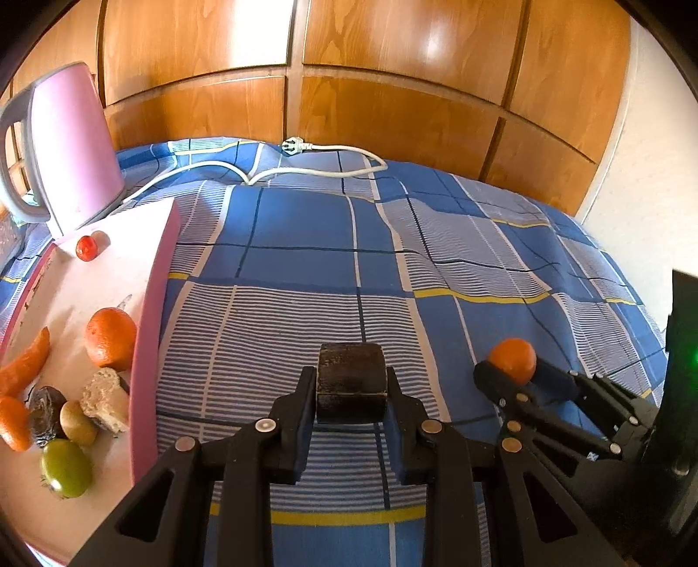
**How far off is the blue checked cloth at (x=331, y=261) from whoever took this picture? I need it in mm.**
224mm.

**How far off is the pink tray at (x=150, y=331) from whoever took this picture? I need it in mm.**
130mm.

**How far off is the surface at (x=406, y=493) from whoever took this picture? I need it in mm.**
108mm.

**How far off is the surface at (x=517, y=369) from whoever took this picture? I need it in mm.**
136mm.

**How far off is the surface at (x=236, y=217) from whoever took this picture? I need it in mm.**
248mm.

